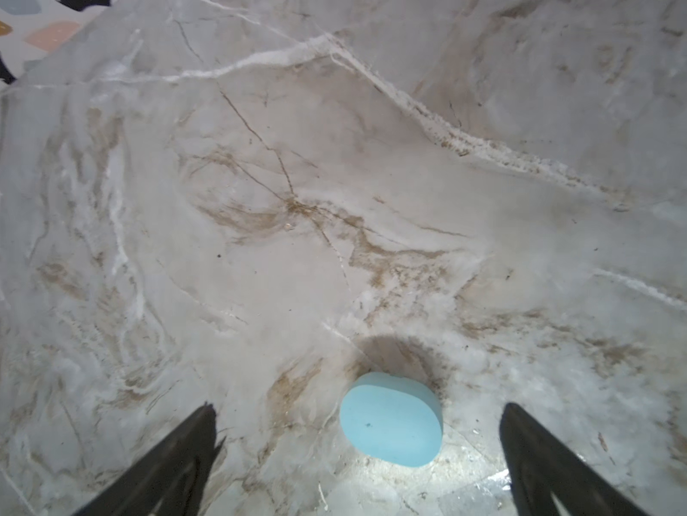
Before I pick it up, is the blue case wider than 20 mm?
yes
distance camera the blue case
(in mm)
163 mm or so.
